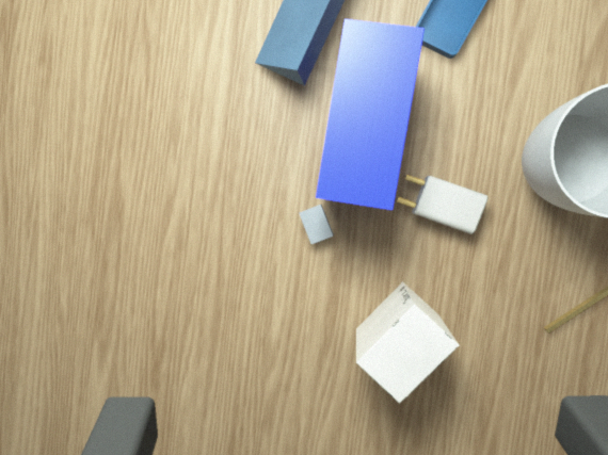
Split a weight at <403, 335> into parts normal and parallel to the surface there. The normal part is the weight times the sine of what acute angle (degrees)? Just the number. 90
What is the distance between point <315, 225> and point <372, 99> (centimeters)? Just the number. 13.0
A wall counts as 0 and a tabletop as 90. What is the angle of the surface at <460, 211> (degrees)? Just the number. 90
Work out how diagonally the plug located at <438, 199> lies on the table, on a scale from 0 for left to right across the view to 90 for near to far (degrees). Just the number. 20
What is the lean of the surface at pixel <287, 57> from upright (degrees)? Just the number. 38
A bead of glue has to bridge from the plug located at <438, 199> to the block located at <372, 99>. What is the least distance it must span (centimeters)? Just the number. 0.7
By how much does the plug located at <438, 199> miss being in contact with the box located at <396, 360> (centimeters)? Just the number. 5.6
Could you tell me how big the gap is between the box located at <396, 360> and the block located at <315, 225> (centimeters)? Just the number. 6.9
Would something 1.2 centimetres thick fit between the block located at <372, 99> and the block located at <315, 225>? no
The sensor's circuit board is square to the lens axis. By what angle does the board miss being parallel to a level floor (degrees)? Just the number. 6
